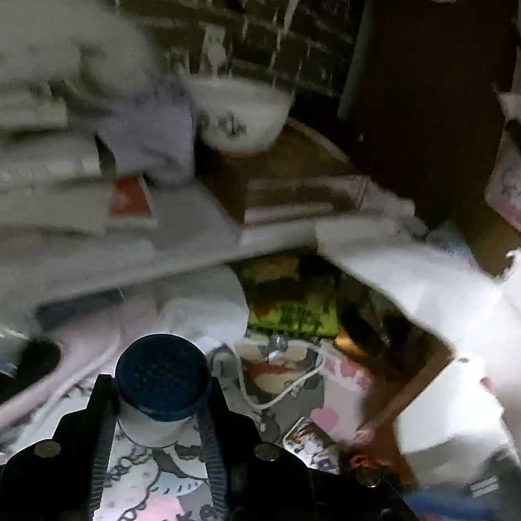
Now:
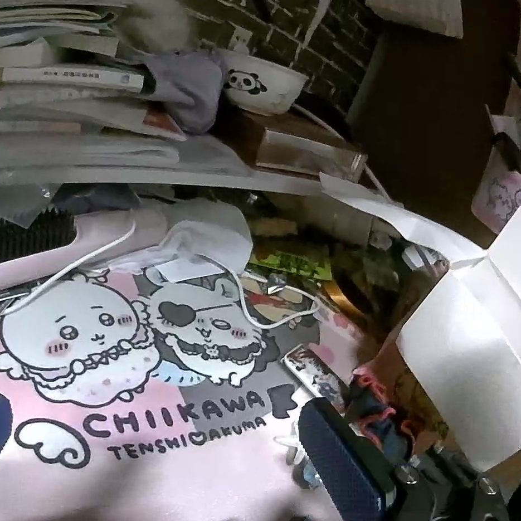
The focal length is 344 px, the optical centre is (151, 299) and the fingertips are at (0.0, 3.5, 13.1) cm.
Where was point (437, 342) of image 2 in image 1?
[435, 430]
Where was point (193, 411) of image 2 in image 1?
[191, 518]
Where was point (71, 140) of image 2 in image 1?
[35, 258]
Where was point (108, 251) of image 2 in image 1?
[97, 363]
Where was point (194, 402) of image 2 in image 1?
[192, 508]
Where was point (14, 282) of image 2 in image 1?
[14, 419]
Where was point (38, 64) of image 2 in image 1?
out of view
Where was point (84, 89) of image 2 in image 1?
[37, 185]
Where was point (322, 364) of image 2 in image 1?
[323, 435]
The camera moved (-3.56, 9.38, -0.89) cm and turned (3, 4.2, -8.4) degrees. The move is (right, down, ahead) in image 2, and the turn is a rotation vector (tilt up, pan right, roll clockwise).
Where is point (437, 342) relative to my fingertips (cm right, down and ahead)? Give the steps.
Match in image 1: (435, 430)
Lens distortion: too large to triangulate
Estimated depth ≈ 17.4 cm
Right of the camera ≈ 19.6 cm
Down from the camera ≈ 2.9 cm
Offset = (right, down, depth) - fingertips = (19.6, 2.9, 17.4) - (0.0, 3.5, 13.1) = (19.6, -0.6, 4.3) cm
Would closing now pinch that exact spot? no
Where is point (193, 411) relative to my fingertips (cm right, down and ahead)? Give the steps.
Match in image 1: (191, 518)
Lens distortion: too large to triangulate
Estimated depth ≈ 20.2 cm
Right of the camera ≈ 2.6 cm
Down from the camera ≈ 6.9 cm
Offset = (right, down, depth) - fingertips = (2.6, 6.9, 20.2) - (0.0, 3.5, 13.1) = (2.6, 3.4, 7.1) cm
Would closing now pinch that exact spot? no
